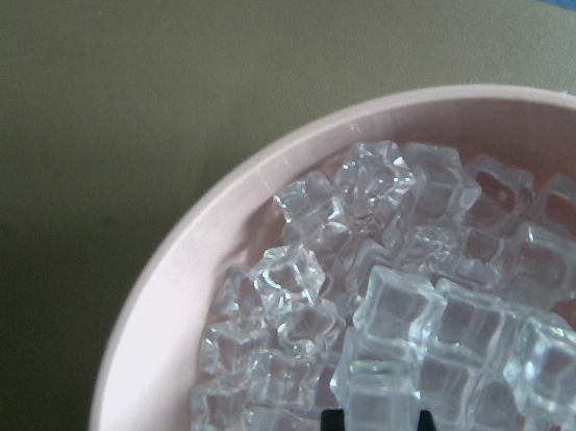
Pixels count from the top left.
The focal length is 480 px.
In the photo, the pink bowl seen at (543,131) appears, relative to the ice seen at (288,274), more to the right.
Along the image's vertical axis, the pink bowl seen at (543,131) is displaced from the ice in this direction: up.
